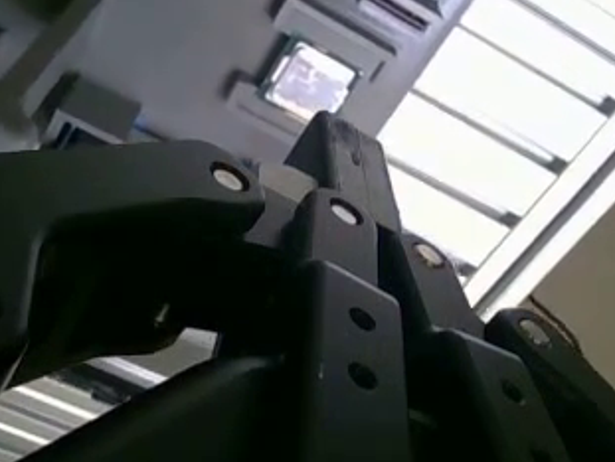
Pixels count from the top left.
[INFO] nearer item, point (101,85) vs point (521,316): point (521,316)
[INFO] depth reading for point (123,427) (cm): 7.3
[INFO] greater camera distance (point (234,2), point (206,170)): point (234,2)
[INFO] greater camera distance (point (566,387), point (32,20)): point (32,20)
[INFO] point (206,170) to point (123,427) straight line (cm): 4.5
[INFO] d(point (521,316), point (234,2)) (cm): 26.4
